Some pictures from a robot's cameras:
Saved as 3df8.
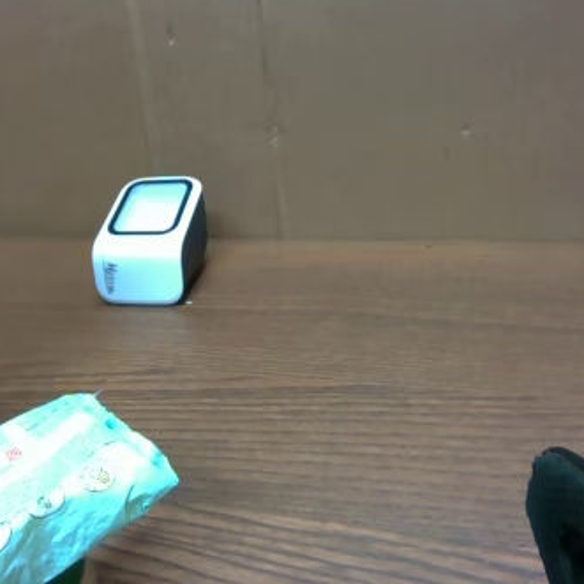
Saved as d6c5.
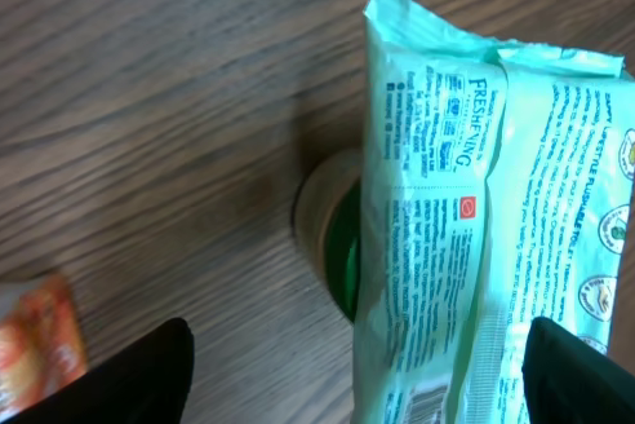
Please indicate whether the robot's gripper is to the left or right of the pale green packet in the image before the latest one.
Right
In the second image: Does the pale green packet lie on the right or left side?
Right
